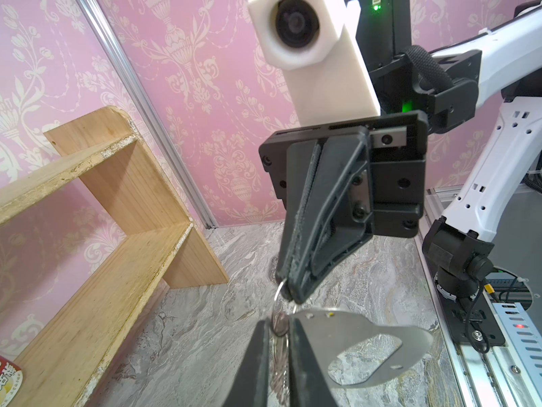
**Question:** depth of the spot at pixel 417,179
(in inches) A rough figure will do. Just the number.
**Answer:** 5

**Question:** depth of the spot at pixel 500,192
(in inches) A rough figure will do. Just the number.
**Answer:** 12

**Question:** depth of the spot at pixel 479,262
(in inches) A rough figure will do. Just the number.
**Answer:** 13

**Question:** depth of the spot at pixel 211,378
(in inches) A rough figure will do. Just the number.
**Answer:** 19

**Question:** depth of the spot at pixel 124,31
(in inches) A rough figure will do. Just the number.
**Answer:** 25

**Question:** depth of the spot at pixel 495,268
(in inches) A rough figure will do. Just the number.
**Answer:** 17

